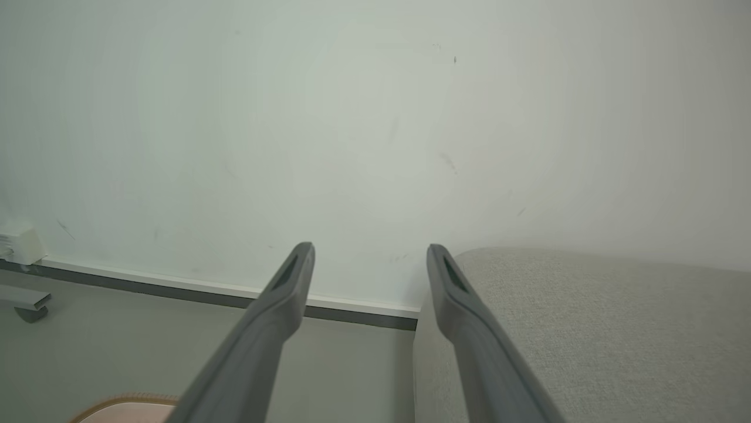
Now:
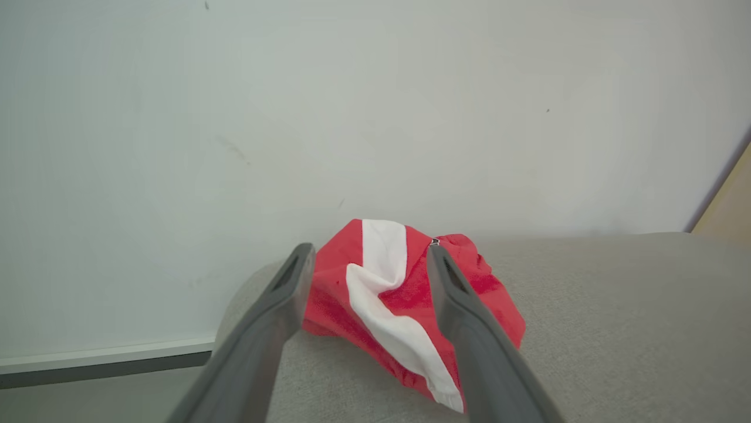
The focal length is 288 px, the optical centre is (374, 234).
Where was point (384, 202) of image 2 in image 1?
[544, 216]
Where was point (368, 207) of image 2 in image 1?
[528, 219]
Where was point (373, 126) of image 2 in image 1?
[548, 151]
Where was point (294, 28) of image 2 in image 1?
[501, 77]
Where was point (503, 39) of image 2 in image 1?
[686, 80]
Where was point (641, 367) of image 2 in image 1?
out of view
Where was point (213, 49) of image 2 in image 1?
[440, 94]
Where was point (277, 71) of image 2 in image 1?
[481, 109]
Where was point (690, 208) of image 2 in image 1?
out of view
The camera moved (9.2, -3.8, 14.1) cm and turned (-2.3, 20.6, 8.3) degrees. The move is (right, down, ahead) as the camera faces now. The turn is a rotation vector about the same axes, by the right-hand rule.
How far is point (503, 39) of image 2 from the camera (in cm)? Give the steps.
Same point in image 1: (686, 80)
Lens distortion: too large to triangulate
Depth by eye: about 41.9 cm
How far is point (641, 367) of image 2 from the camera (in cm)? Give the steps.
Same point in image 1: out of view, so can't triangulate
Depth by eye: about 21.3 cm
